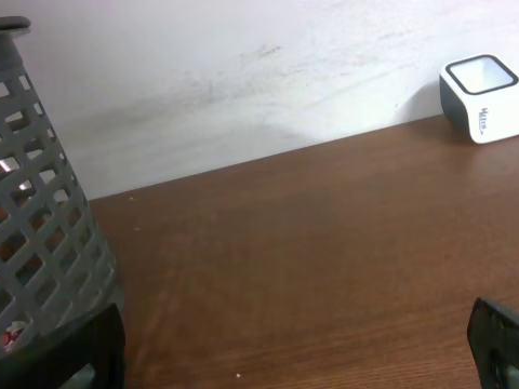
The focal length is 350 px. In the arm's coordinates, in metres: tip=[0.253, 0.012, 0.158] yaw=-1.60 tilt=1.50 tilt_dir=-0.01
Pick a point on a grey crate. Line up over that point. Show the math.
Grey crate: pixel (34, 264)
Where the gripper would land: below the picture
Error right in the picture ≈ -0.227 m
Error up in the picture ≈ 0.144 m
Picture right, in the arm's axes = (cos(yaw), sin(yaw)) = (cos(-1.60), sin(-1.60)) = (-0.029, -1.000)
Picture up, in the arm's axes = (-sin(yaw), cos(yaw)) = (1.000, -0.029)
Move = error right × picture right + error up × picture up = -0.227 × (-0.029, -1.000) + 0.144 × (1.000, -0.029) = (0.151, 0.223) m
Target = tip + move = (0.253, 0.012) + (0.151, 0.223) = (0.404, 0.235) m
Distance to move = √(0.151² + 0.223²) = 0.269 m
Lined up before the move (within 0.02 m)? 0.269 ≥ 0.02, so no
